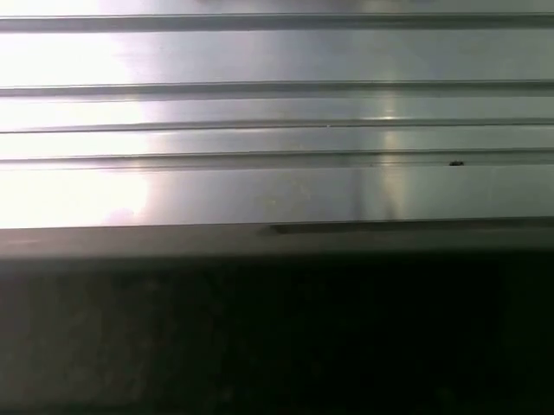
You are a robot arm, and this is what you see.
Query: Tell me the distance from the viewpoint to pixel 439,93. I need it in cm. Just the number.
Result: 20.0
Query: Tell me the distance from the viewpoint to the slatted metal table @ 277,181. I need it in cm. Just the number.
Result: 20.3
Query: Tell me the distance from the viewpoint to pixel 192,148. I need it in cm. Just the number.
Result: 19.9
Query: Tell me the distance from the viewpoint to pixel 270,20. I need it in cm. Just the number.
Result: 19.4
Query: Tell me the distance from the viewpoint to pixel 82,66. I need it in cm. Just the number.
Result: 19.2
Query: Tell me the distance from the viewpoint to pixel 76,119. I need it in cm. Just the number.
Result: 19.5
